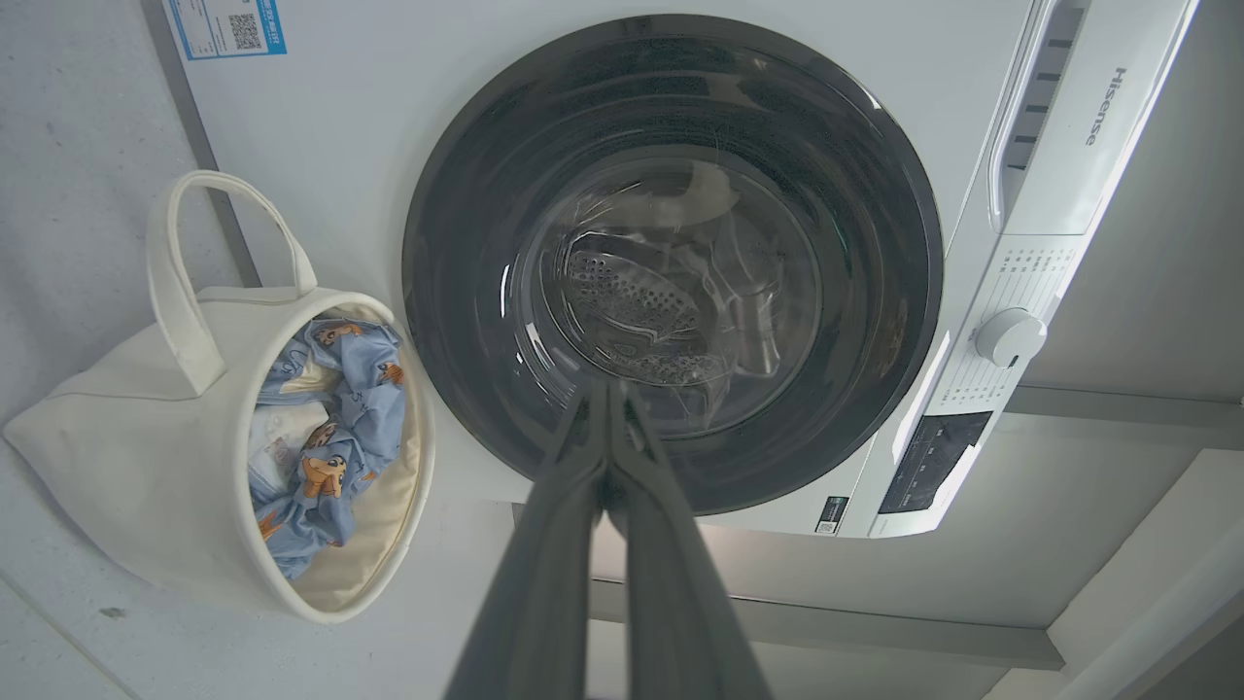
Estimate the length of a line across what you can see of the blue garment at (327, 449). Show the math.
Real span ≈ 21.1 cm
Edge pixels: (320, 548), (337, 318)
Span in pixels = sqrt((337 - 320)^2 + (548 - 318)^2) = 231 px
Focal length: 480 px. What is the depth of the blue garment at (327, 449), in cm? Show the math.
Distance = focal length * real span / span in pixels = 480 * 21.1 / 231 = 43.8 cm
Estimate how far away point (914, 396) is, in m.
0.49
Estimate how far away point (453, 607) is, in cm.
119.6
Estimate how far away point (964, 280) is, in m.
0.43
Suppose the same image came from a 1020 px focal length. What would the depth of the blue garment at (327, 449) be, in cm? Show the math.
Distance = focal length * real span / span in pixels = 1020 * 21.1 / 231 = 93.2 cm
